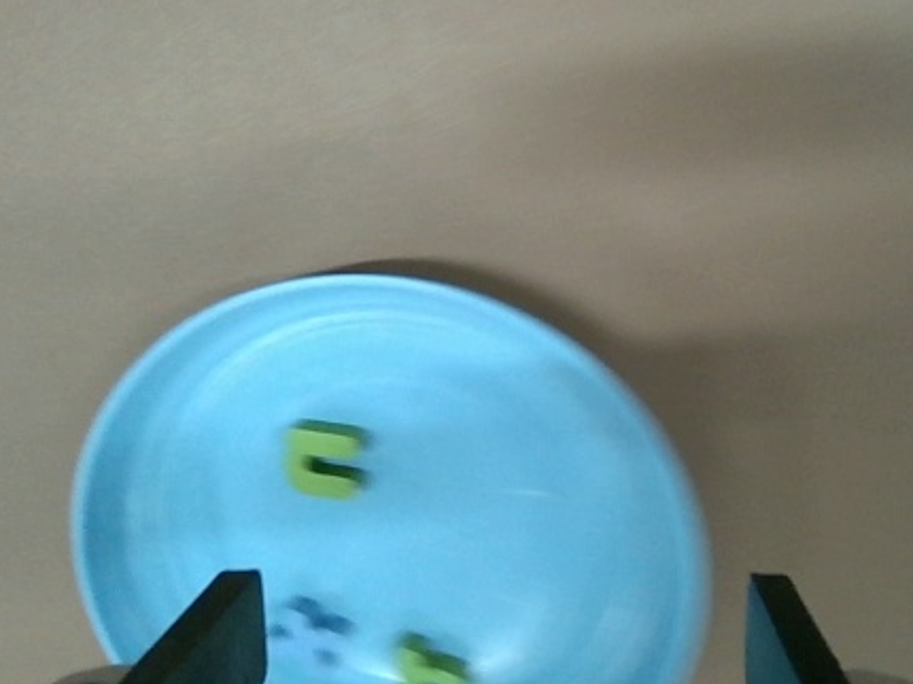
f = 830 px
will need to grip the small blue letter at (311, 631), how wide is it
1. 3.9 centimeters
2. 2.5 centimeters
2.
